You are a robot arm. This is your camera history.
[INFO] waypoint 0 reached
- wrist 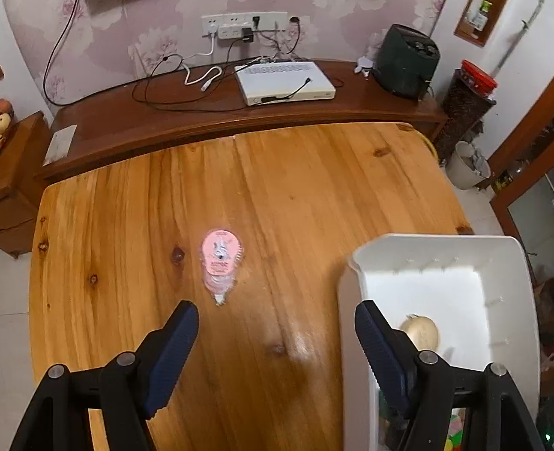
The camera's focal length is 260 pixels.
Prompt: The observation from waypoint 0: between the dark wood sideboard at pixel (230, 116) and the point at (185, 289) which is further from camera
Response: dark wood sideboard at pixel (230, 116)

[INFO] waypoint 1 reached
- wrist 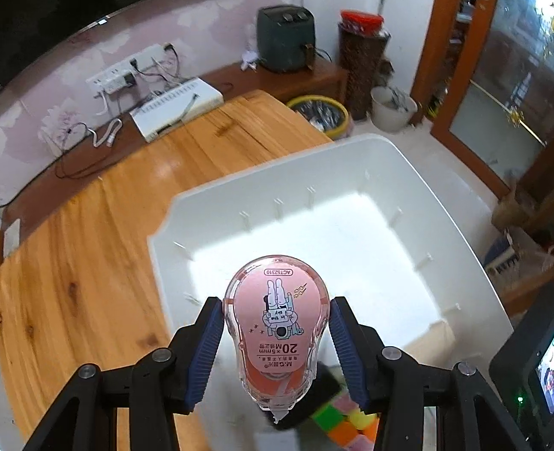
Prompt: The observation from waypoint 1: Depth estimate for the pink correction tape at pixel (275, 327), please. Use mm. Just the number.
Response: 106

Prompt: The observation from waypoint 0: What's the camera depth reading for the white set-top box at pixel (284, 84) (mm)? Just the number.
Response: 836

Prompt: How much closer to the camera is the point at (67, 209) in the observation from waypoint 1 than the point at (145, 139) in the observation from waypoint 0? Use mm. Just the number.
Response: 397

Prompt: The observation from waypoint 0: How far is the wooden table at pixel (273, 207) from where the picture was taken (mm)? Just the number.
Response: 315

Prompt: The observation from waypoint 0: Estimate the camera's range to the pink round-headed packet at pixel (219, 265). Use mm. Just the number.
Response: 259

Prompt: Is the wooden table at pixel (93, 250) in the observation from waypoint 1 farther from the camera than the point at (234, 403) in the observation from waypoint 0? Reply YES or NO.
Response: YES

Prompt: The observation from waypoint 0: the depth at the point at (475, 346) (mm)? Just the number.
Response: 247

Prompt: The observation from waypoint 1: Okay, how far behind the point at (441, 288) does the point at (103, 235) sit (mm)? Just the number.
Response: 80

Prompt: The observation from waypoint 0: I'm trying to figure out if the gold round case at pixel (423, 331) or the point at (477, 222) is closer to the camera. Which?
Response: gold round case at pixel (423, 331)

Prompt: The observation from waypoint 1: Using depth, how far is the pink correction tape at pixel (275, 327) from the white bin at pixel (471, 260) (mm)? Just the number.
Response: 181

